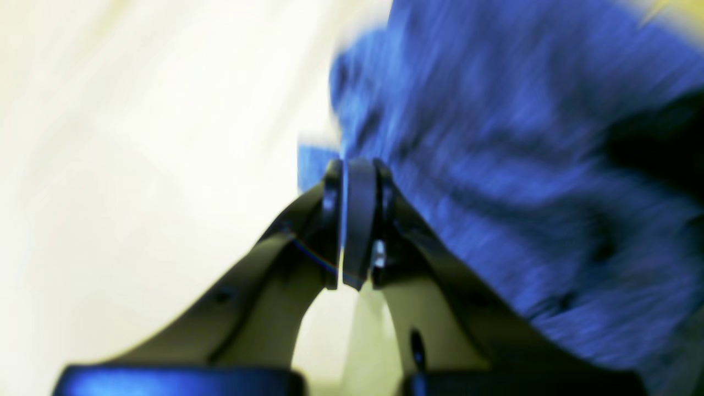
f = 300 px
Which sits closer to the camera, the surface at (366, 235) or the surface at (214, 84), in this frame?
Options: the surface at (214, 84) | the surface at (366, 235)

the surface at (366, 235)

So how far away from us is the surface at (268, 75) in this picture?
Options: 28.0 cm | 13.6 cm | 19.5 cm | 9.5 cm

19.5 cm

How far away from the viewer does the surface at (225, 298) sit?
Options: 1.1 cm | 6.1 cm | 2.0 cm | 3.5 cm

6.1 cm

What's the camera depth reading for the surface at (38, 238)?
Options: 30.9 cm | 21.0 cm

21.0 cm

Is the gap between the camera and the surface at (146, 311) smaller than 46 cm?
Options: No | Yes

Yes

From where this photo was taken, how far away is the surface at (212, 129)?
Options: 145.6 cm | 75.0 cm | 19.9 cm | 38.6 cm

19.9 cm

